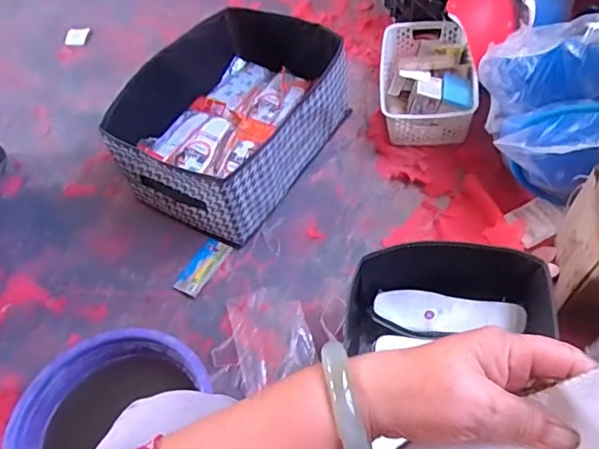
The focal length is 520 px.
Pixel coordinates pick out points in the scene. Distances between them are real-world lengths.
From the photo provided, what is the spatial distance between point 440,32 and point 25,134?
1.01 metres

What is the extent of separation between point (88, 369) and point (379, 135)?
0.73 metres

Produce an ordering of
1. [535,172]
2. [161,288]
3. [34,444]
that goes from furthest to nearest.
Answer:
[161,288] → [535,172] → [34,444]

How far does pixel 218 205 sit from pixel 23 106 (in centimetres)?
77.9

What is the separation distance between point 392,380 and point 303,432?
54 mm

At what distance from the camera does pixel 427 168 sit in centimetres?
109.0

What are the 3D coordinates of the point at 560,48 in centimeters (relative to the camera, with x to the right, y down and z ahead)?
(41.2, -27.5, 82.6)

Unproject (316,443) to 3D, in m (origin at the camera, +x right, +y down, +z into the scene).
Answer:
(0.009, 0.115, 0.264)

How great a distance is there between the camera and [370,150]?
113.7cm

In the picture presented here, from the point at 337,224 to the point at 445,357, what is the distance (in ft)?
2.55

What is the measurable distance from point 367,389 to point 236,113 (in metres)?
0.96

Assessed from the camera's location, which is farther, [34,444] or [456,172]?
[456,172]

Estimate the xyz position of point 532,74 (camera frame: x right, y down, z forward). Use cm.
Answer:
(37.7, -24.0, 84.7)

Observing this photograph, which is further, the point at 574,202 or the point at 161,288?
the point at 161,288

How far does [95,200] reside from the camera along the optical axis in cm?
117.4

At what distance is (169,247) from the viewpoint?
107.2cm

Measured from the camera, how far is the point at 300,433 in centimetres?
26.5

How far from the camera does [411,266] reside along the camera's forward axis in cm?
78.9

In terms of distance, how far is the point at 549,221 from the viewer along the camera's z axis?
0.97 m

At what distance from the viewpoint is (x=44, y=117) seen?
1351 mm

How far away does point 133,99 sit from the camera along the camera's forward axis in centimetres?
105.7

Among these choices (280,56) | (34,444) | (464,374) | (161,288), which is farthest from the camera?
(280,56)

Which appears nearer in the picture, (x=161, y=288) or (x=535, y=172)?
(x=535, y=172)
